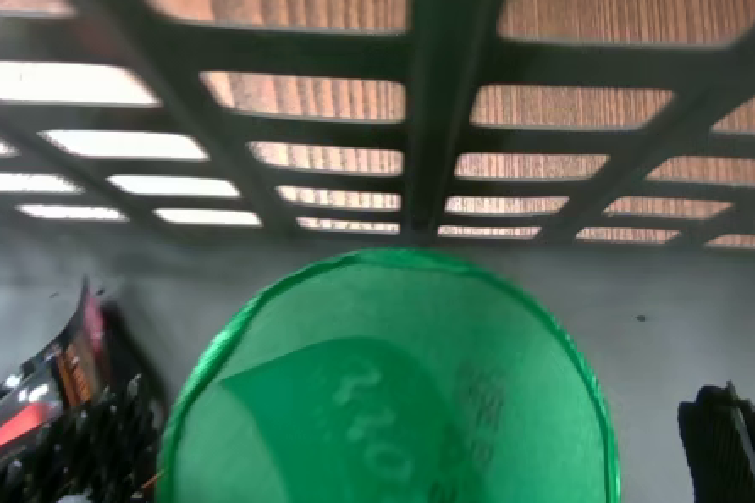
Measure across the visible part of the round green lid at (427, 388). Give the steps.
Actual span ≈ 6.1 cm
Edge pixels: (185, 388), (598, 388)
Apparent span = 598 - 185 = 413 px
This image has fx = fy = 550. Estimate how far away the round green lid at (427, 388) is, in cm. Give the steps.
Distance = focal length * actual span / apparent span = 550 * 6.1 / 413 = 8.1 cm
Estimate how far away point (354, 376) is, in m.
0.08
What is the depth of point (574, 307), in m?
0.17
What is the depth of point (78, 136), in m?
0.10
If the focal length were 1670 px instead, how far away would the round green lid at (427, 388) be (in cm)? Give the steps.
Distance = focal length * actual span / apparent span = 1670 * 6.1 / 413 = 24.7 cm
